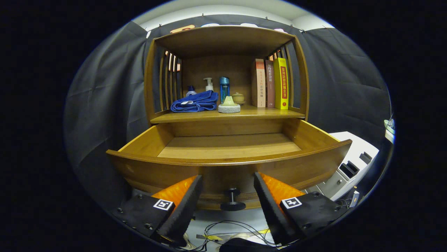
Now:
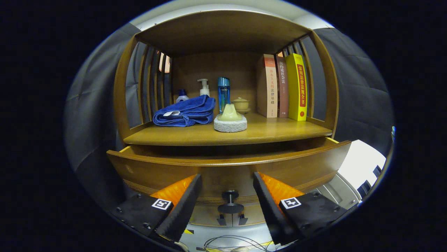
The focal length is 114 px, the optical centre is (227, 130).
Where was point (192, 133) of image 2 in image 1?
[204, 114]
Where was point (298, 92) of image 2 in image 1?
[280, 88]
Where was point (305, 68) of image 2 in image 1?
[287, 69]
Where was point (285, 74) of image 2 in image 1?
[272, 74]
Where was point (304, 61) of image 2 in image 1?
[287, 63]
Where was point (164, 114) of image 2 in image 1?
[181, 103]
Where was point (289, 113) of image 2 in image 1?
[275, 104]
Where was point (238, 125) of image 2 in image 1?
[234, 108]
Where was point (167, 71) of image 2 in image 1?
[178, 71]
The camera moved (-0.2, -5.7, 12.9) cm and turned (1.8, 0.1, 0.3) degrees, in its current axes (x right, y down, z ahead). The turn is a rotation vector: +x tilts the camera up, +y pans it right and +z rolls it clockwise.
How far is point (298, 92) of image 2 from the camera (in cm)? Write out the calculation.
Same point in image 1: (280, 88)
Lens distortion: too large to triangulate
Depth by eye ~ 29.9 cm
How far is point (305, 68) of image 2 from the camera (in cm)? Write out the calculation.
Same point in image 1: (287, 69)
Lens distortion: too large to triangulate
Depth by eye ~ 26.0 cm
